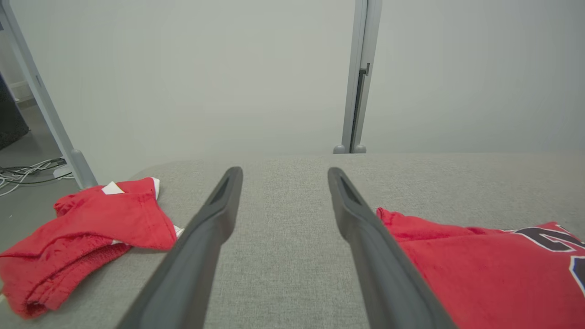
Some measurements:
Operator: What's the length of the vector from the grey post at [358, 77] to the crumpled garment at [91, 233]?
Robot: About 69.8 cm
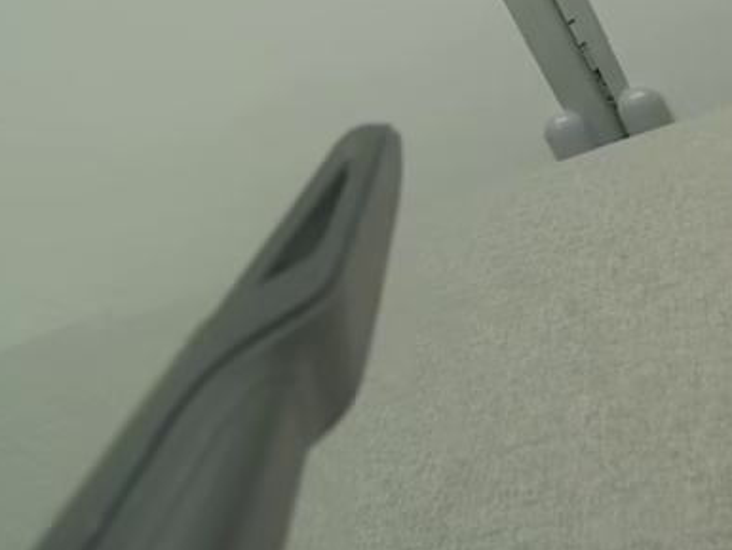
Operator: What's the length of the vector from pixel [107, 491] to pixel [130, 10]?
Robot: About 82.5 cm
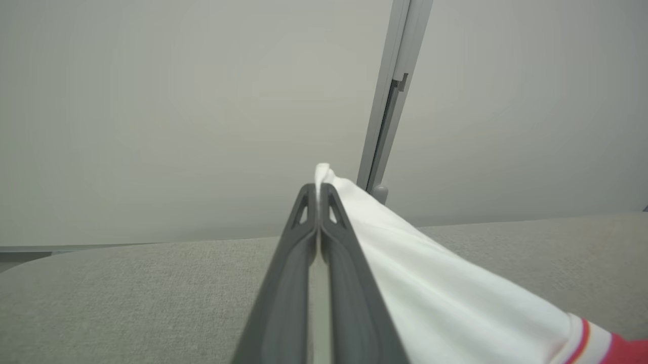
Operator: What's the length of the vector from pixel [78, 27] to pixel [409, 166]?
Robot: About 66.7 cm
